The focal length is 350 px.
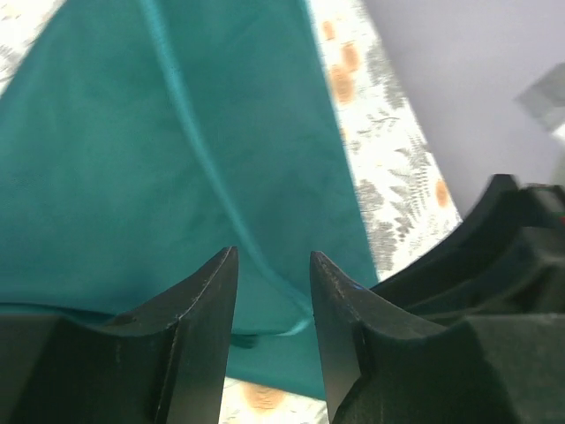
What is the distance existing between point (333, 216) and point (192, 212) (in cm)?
14.2

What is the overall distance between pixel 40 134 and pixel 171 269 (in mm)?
100

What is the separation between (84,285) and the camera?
178mm

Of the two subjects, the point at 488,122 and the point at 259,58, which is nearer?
the point at 259,58

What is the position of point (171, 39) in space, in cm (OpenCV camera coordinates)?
(-6.8, -11.5, 22.5)

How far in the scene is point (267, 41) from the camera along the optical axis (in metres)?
0.283

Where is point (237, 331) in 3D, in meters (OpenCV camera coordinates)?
(-0.025, 0.078, 0.231)

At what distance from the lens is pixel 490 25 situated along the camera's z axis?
1.244 feet

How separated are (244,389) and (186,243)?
0.112m

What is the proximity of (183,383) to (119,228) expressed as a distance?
14.8cm

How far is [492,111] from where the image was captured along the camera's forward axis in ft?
1.435

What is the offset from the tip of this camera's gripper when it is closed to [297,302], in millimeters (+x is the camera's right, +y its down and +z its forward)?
(19, 53, 131)

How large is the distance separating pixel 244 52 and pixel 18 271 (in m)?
0.209

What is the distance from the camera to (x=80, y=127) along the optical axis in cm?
18.4

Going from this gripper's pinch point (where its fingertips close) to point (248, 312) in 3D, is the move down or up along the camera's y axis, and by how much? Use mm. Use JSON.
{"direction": "down", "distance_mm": 51}

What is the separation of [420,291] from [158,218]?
170mm

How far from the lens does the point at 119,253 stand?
19.2cm

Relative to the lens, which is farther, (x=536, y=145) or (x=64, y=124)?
(x=536, y=145)

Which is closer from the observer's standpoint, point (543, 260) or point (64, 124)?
point (543, 260)

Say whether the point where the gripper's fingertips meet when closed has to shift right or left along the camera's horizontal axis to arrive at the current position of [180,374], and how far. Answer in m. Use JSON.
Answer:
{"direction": "left", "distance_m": 0.016}

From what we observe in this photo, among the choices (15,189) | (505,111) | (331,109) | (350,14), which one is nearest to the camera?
(15,189)

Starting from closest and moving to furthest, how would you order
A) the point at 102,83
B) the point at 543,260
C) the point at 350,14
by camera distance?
the point at 543,260 < the point at 102,83 < the point at 350,14

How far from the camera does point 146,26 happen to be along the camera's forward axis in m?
0.212

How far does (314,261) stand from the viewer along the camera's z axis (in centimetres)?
12.8

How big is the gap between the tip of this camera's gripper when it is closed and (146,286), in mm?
92

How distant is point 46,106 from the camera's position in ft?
0.570

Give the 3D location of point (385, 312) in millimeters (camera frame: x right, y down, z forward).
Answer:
(26, 23, 80)
